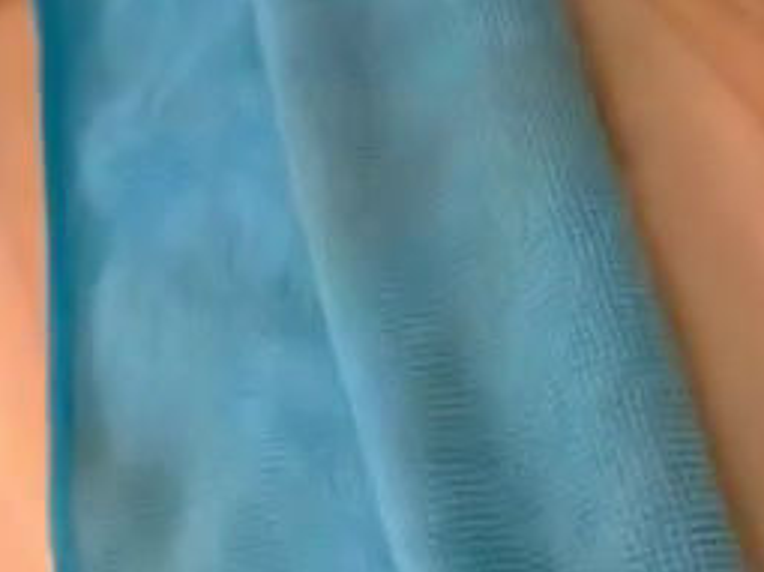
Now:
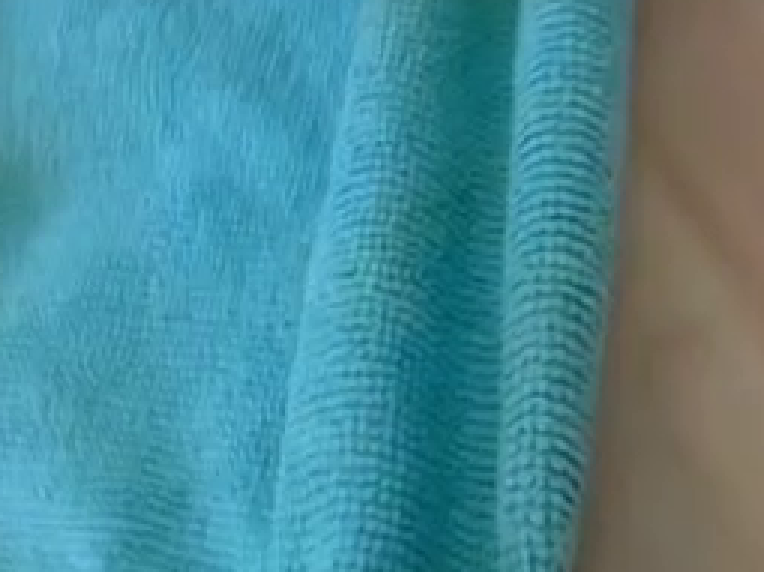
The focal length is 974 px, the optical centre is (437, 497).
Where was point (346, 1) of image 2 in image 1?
[502, 113]
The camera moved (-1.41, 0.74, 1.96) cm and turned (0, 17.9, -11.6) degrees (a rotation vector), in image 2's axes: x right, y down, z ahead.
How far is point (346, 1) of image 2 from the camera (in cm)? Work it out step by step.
In image 1: (502, 113)
Lens distortion: small
Corrected for the turn = (502, 113) rotated by (0, -17.9, 11.6) degrees = (274, 97)
Parallax in y = 97 − 1 = 96 px
Pixels from centre = 97 − 497 = -400 px
Depth = (focal length × move down − pixels from centre × move ahead) / parallax = (974 × 0.74 − (-400) × 1.96) / 96 = (720.76 − (-784)) / 96 = 1504.76 / 96 = 15.7 cm
